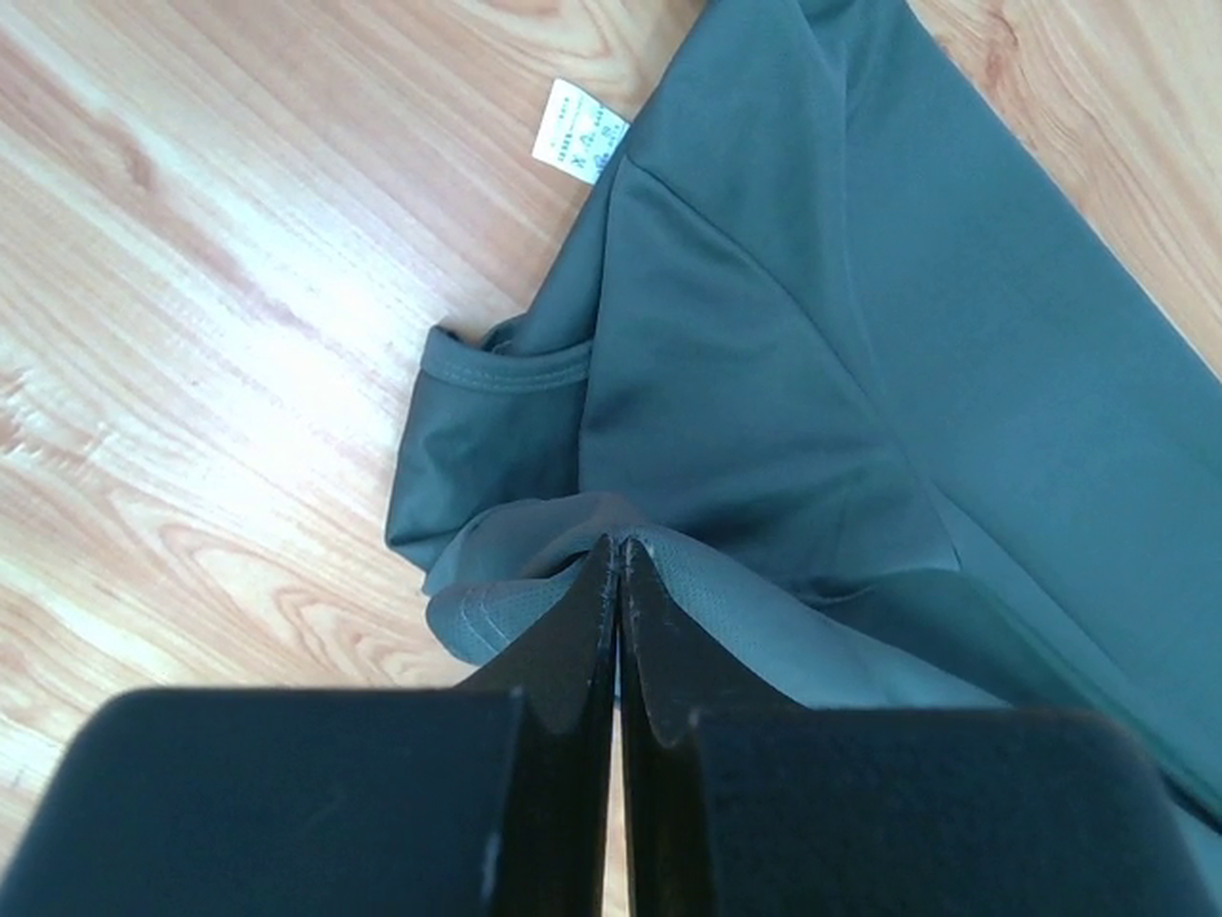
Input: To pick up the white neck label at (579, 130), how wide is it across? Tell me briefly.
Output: Best guess: 2.4 cm.
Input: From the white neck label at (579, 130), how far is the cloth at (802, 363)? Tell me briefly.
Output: Around 10.5 cm, point to point.
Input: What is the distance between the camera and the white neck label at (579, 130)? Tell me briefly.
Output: The camera is 22.9 cm from the white neck label at (579, 130).
